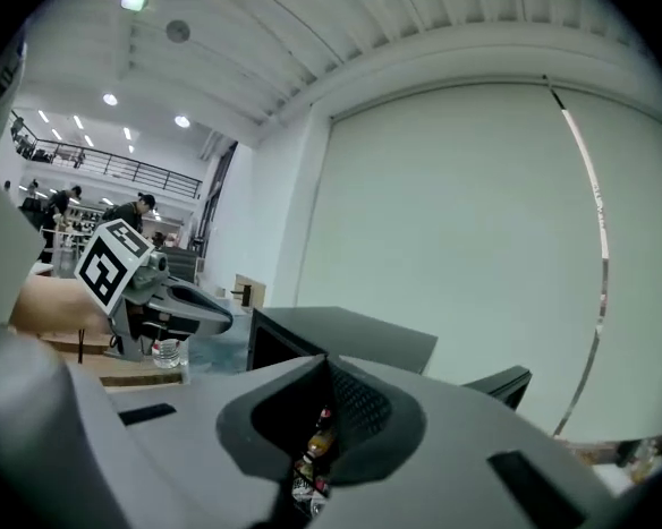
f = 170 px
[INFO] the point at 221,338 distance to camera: 0.830 m.
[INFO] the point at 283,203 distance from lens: 1.140 m.
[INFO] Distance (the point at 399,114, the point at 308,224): 0.972 m.
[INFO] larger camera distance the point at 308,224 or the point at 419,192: The point at 308,224.
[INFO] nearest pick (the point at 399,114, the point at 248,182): The point at 399,114.
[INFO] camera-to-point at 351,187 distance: 1.026 m.
